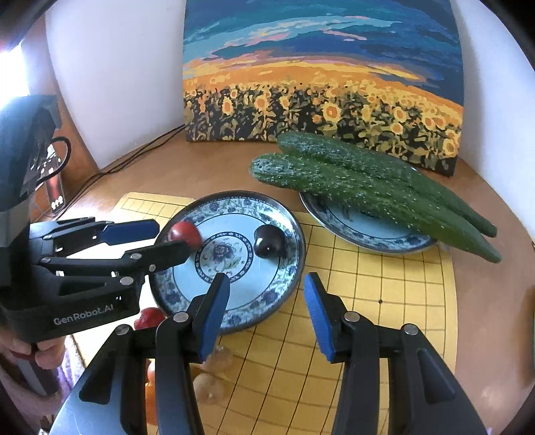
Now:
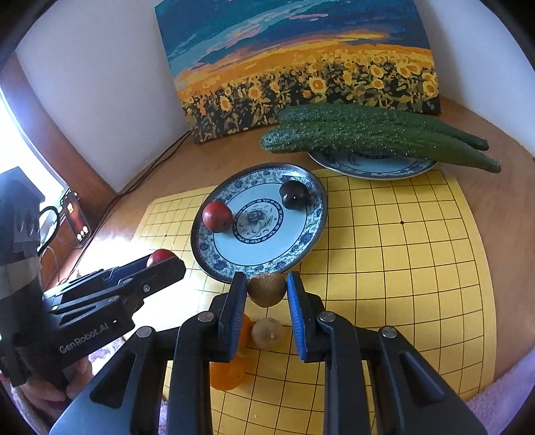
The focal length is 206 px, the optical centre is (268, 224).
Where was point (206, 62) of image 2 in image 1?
[221, 56]
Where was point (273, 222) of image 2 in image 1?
[239, 265]
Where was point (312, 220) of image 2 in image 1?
[282, 277]
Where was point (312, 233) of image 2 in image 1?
[277, 294]
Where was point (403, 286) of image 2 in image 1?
hidden
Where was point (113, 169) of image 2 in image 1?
[100, 144]
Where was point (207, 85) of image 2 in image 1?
[215, 81]
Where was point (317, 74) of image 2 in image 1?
[334, 101]
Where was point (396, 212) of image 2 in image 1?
[378, 287]
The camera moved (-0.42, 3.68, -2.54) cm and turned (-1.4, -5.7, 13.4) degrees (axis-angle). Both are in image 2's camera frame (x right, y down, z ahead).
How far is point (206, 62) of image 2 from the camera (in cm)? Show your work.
Match in image 1: (221, 56)
Lens distortion: too large to triangulate
Depth by eye ≈ 28.6 cm
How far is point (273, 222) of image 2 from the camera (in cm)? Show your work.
Match in image 1: (239, 265)
Lens distortion: small
Without the rotation = (239, 265) rotated by (1.4, 5.7, -13.4) degrees = (269, 263)
Shift in y = 263 - 222 = 41 px
Pixels from centre = 263 - 224 = 39 px
Depth = (focal length · move down - pixels from centre · move ahead) / shift = (206 · 3.68 - 39 · (-2.54)) / 41 = (758.08 - (-99.06)) / 41 = 857.14 / 41 = 20.9 cm
